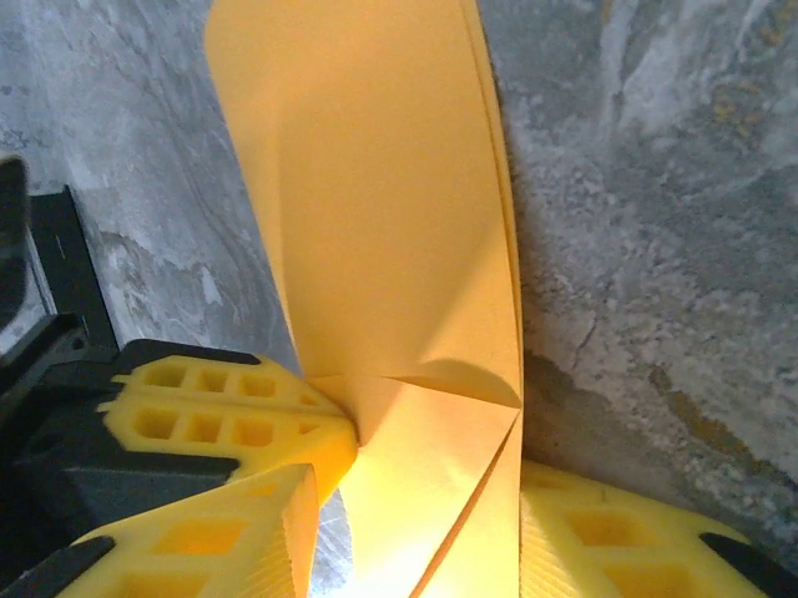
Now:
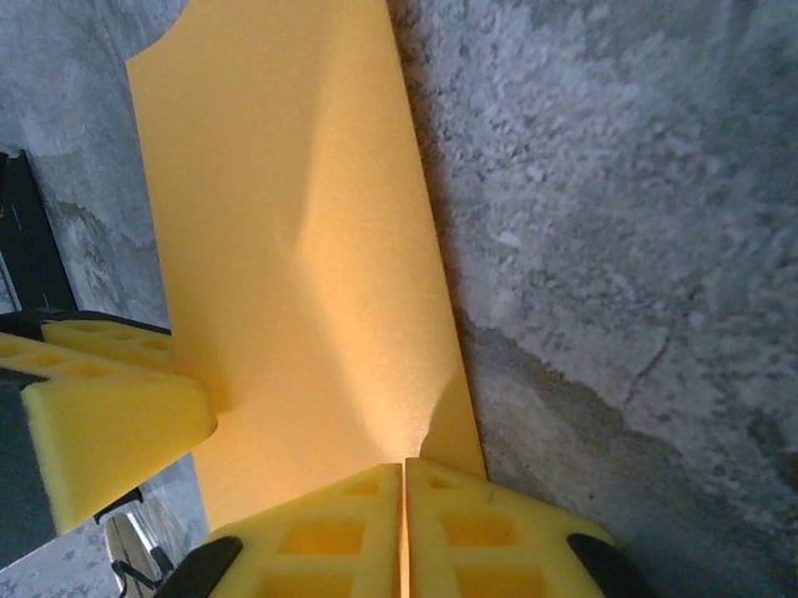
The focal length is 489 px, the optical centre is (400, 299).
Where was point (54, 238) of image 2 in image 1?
[92, 265]
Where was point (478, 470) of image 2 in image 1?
moved
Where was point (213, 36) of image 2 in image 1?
[260, 99]
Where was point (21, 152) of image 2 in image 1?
[65, 187]
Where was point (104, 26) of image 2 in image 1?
[158, 84]
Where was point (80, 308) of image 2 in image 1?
[117, 330]
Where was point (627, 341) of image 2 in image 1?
[571, 323]
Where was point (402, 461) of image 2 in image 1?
moved
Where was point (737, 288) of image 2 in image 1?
[633, 280]
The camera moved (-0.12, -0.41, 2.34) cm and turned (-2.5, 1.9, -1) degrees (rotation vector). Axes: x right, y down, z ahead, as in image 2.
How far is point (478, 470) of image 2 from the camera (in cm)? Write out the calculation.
In image 1: it moved, so can't triangulate
Estimated depth ≈ 8.0 cm
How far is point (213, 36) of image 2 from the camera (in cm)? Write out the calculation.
In image 1: (260, 99)
Lens distortion: small
Without the rotation = (260, 99) rotated by (2.5, -1.9, 1) degrees = (243, 69)
Shift in y = 69 − 36 = 33 px
Pixels from centre = 69 − 299 = -230 px
Depth = (focal length × move down − pixels from centre × move ahead) ÷ shift = (489 × (-0.41) − (-230) × 2.34) ÷ 33 = (-200.49 − (-538.2)) ÷ 33 = 337.71 ÷ 33 = 10.2 cm
